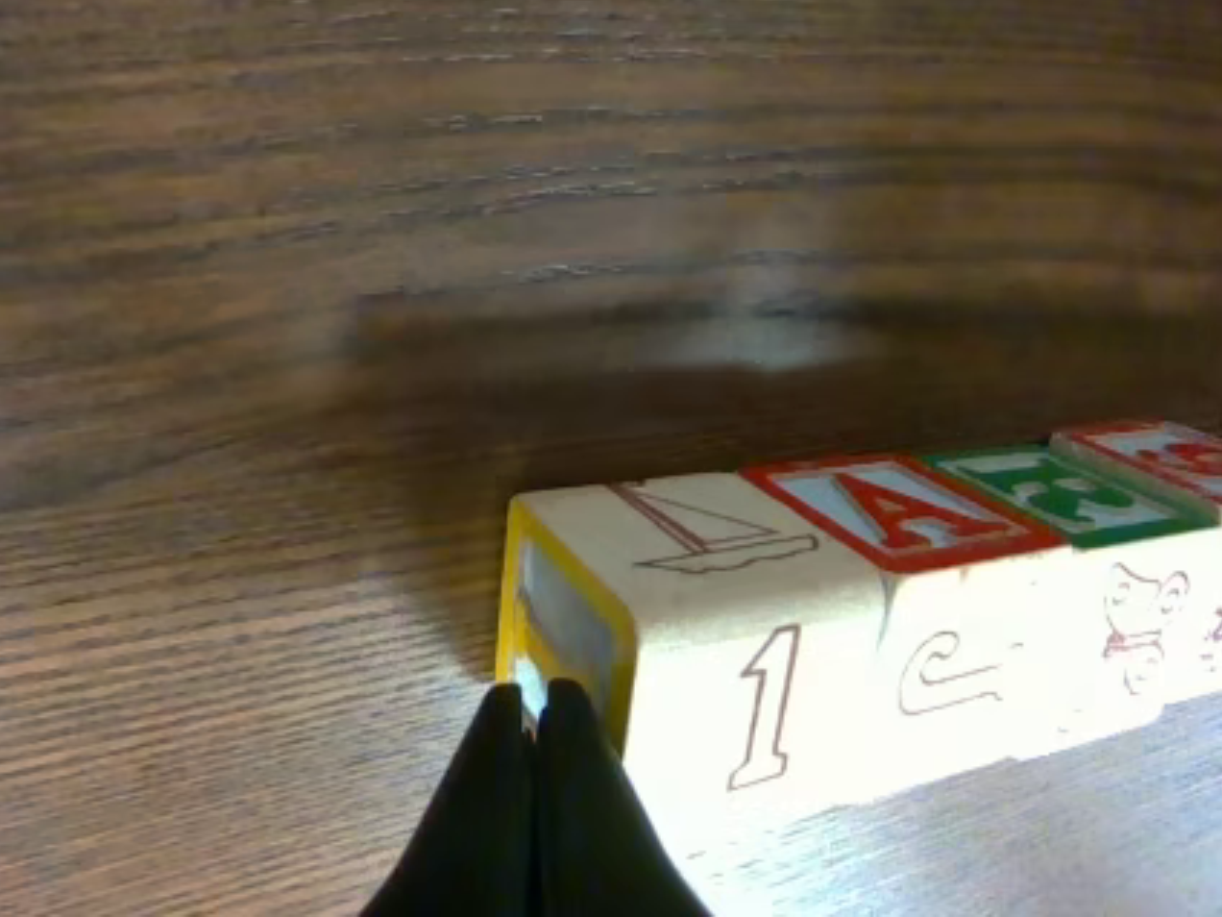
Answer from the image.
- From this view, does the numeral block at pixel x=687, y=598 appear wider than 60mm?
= nope
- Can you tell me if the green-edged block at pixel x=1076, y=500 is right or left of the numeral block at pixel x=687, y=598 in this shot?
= right
